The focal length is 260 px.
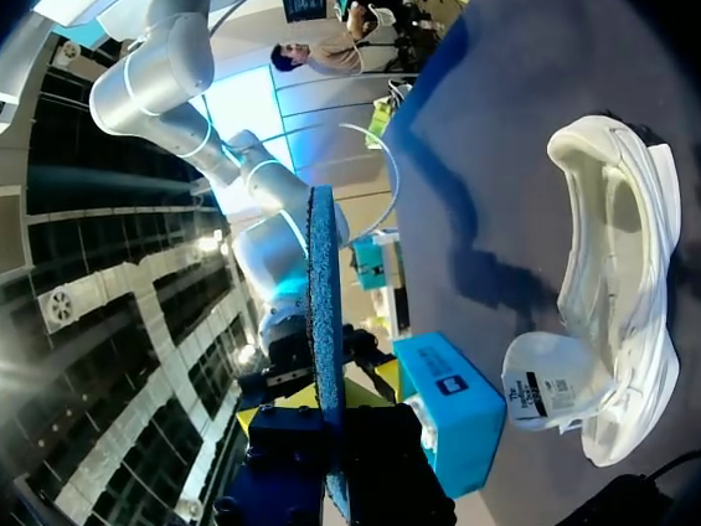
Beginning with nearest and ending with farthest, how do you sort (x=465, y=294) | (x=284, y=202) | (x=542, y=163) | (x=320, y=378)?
1. (x=320, y=378)
2. (x=542, y=163)
3. (x=284, y=202)
4. (x=465, y=294)

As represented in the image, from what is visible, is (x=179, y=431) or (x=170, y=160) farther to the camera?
(x=170, y=160)

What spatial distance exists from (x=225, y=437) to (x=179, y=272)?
12.142 ft

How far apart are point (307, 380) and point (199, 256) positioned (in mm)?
6137

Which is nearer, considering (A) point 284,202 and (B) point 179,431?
(A) point 284,202

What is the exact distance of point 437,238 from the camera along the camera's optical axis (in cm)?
62.1

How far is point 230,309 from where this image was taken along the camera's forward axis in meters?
5.92

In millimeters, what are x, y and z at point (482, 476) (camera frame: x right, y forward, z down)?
(306, 383, 468)

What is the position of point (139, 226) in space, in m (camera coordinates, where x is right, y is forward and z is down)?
(-3.898, 3.696, -0.760)

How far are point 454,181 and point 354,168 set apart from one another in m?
1.76

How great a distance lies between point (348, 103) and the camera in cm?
180.2

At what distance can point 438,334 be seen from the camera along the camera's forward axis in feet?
2.27

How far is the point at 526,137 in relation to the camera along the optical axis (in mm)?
242

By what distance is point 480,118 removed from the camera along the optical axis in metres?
0.32

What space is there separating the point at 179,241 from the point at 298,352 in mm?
5817

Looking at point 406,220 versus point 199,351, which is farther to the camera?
point 199,351

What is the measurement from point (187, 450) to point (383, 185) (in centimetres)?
519.6

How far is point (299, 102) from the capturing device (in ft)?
5.49

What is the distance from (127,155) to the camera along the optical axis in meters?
3.33

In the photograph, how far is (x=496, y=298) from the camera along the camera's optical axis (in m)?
0.39

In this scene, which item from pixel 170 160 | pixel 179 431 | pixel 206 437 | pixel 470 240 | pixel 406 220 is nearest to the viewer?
pixel 470 240

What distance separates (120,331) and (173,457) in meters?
2.30

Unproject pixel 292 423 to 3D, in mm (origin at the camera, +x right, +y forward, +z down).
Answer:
(-17, 66, 48)
